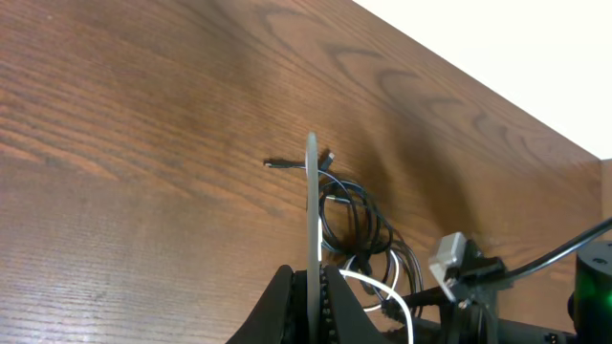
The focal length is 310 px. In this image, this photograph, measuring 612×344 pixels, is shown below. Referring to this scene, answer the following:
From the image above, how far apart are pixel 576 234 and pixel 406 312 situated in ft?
2.292

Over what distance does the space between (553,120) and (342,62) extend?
1.886 ft

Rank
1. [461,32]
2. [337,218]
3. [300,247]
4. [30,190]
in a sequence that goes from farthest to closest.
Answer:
[461,32] > [337,218] > [300,247] > [30,190]

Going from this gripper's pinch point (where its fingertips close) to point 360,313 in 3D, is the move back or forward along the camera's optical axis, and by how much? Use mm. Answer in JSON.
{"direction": "back", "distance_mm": 31}

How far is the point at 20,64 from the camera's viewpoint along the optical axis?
0.278 m

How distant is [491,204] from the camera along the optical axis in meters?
0.592

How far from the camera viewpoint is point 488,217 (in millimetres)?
583

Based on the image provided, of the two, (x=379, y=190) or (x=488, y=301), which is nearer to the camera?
(x=488, y=301)

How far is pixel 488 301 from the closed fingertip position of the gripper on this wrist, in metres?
0.194

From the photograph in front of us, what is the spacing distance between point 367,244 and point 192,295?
0.760 feet

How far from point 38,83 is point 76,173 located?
0.290 ft

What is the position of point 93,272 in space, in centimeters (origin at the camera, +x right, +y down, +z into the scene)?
(-20.0, 9.4, 28.7)

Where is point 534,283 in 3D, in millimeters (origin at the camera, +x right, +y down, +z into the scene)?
(463, 228, 630)

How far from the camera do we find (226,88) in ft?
1.204

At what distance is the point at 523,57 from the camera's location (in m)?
0.533

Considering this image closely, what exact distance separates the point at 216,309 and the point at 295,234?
121 millimetres

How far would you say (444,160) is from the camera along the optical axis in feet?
1.770

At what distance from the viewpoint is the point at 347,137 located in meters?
0.445

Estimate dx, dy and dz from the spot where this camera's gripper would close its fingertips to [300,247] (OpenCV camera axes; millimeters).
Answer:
(-8, 60, 295)

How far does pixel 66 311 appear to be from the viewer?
0.274m

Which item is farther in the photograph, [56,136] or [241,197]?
[241,197]

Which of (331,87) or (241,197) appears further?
(331,87)

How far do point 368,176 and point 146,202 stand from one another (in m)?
0.290

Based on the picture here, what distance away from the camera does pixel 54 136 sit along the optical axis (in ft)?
0.932

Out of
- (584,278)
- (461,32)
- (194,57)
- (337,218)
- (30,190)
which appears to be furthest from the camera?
(461,32)

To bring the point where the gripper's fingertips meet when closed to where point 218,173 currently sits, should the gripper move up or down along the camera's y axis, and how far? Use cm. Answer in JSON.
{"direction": "up", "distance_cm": 3.3}

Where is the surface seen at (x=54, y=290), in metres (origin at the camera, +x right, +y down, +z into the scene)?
(-0.225, 0.104, 0.272)
